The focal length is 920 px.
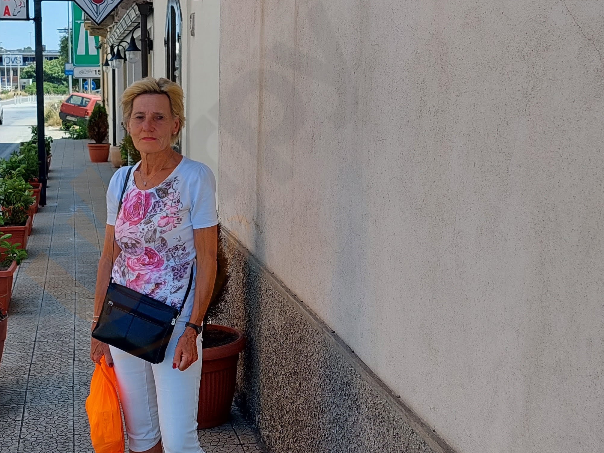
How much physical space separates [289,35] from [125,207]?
55.2 inches

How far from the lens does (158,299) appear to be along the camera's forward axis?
10.0ft

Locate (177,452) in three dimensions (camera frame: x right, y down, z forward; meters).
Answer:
(-0.42, 0.77, 3.12)

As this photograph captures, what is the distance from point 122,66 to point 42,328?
15004 mm

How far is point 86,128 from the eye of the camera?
28.4 m

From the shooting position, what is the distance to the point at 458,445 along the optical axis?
8.18 ft

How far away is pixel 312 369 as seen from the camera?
12.0ft

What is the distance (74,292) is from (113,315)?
4.76 m

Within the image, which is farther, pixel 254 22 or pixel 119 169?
pixel 254 22

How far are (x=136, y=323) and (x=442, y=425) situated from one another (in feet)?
3.39

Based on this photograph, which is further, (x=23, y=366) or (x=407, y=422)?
(x=23, y=366)

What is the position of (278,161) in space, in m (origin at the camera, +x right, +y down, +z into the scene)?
(-0.12, -0.31, 4.37)

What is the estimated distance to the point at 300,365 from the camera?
3817 mm

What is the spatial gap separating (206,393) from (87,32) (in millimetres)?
20336

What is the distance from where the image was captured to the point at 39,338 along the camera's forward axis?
629 cm

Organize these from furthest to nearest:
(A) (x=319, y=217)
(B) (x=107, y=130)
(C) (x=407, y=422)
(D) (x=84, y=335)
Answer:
1. (B) (x=107, y=130)
2. (D) (x=84, y=335)
3. (A) (x=319, y=217)
4. (C) (x=407, y=422)

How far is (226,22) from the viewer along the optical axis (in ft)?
19.1

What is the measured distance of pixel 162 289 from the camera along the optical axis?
3071 mm

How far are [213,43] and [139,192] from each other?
3502mm

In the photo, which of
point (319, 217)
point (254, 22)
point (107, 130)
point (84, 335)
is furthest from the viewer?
point (107, 130)

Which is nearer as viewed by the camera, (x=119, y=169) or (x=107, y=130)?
(x=119, y=169)

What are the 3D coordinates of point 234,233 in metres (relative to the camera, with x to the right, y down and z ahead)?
(-0.40, 0.04, 5.48)

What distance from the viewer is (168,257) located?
308 centimetres
